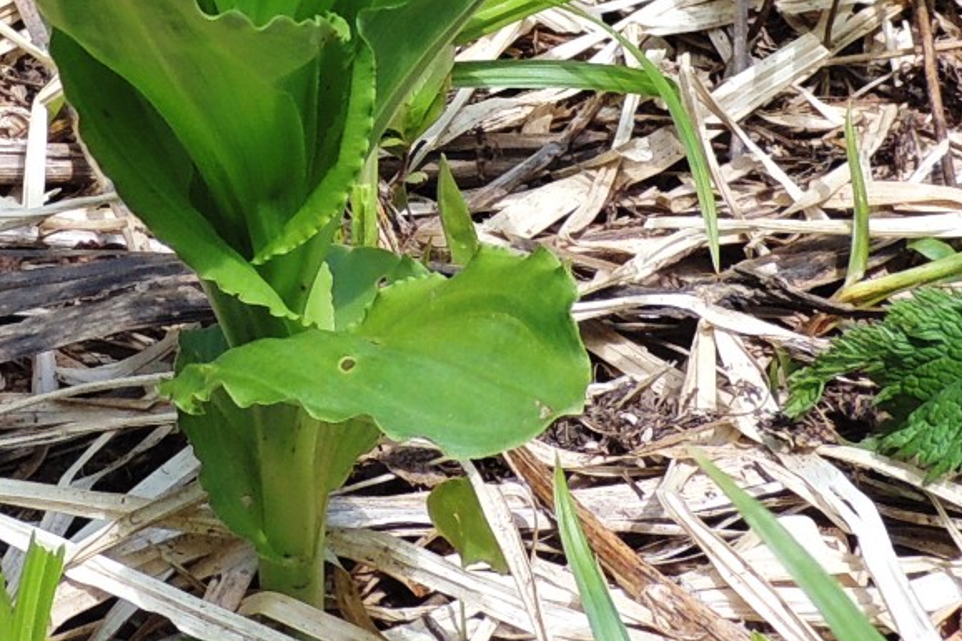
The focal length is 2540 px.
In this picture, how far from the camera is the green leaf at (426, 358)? 0.559 m.
